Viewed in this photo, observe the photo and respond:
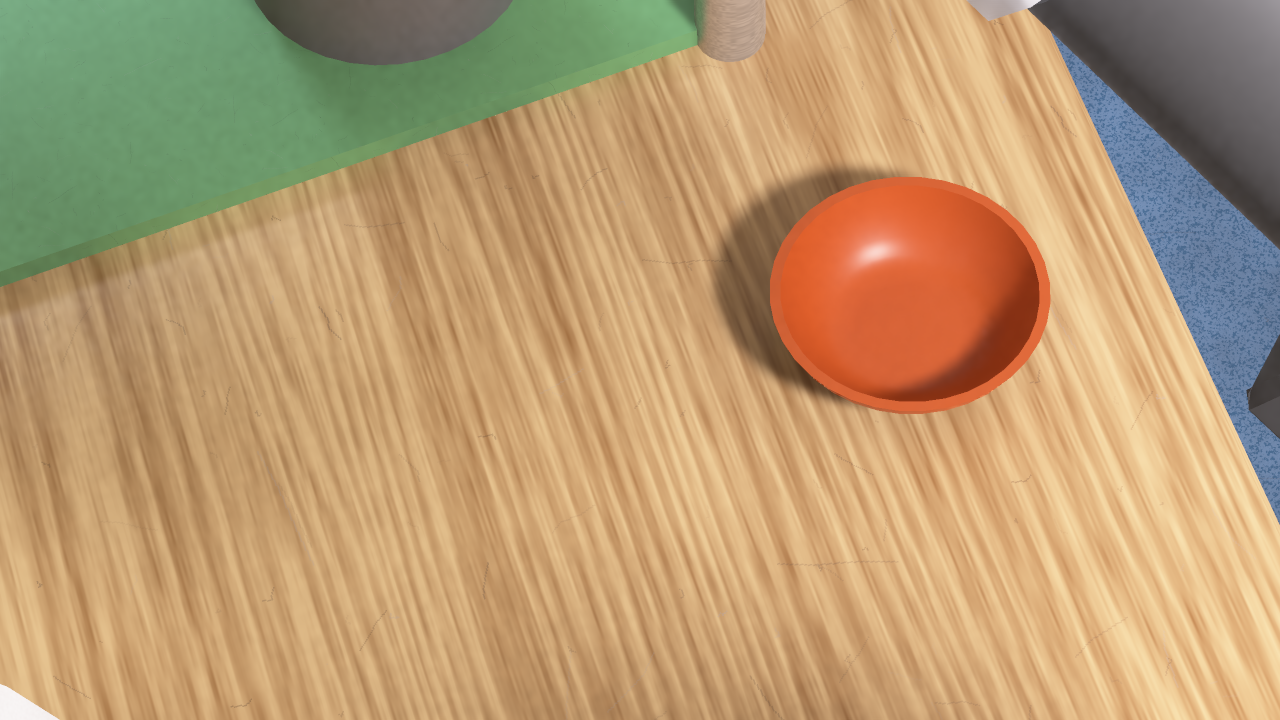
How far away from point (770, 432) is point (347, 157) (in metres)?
0.15

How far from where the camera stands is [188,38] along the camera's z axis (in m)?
1.15

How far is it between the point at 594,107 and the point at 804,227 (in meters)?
0.09

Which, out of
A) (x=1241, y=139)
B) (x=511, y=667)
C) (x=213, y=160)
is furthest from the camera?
(x=213, y=160)

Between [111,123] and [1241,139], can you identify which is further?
[111,123]

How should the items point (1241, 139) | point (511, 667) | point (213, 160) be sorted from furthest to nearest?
1. point (213, 160)
2. point (511, 667)
3. point (1241, 139)

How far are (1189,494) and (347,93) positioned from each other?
27.2 cm

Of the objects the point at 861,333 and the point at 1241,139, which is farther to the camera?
the point at 861,333

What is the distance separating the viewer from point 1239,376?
7.028 feet

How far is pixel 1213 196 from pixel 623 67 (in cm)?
111.1

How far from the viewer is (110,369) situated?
1.10 meters

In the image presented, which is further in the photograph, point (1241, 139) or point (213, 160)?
point (213, 160)

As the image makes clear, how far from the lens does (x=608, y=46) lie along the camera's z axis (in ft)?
3.75

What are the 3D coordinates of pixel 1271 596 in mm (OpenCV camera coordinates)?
(170, 64, 1048)

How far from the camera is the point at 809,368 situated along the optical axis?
3.489 ft

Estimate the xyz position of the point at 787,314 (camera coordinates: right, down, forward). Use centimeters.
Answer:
(4.1, -1.3, 107.7)

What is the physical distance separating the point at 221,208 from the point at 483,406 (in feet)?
0.34

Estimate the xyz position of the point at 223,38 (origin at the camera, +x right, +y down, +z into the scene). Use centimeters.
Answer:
(-12.3, -9.5, 114.9)

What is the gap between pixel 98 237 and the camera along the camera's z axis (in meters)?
1.11

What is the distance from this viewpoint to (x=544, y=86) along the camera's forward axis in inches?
44.82

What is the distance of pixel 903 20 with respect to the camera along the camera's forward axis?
1.16m

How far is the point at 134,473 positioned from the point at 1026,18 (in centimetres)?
29.7

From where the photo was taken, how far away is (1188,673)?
3.399 feet
